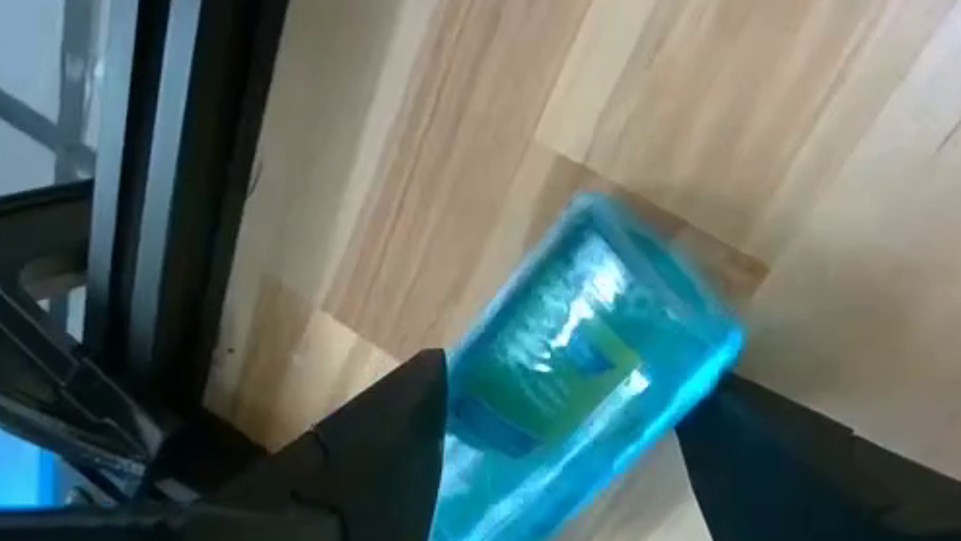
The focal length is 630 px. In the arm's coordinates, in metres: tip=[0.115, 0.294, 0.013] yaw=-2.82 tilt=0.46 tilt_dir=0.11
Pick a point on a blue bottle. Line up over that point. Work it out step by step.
Blue bottle: at (602, 343)
Spot straight below the gripper: (563, 378)
Error right in the image ≈ 0.012 m
Error up in the image ≈ 0.013 m
Image right, in the arm's axes = (cos(yaw), sin(yaw)) = (cos(-2.82), sin(-2.82)) = (-0.949, -0.316)
Image up, in the arm's axes = (-sin(yaw), cos(yaw)) = (0.316, -0.949)
Move = error right × image right + error up × image up = 0.012 × (-0.949, -0.316) + 0.013 × (0.316, -0.949) = (-0.007, -0.016) m
Target = tip + move = (0.115, 0.294) + (-0.007, -0.016) = (0.108, 0.278) m
Length of the move = √((-0.007)² + (-0.016)²) = 0.017 m
Lined up already (within 0.02 m)? 0.017 < 0.02, so yes
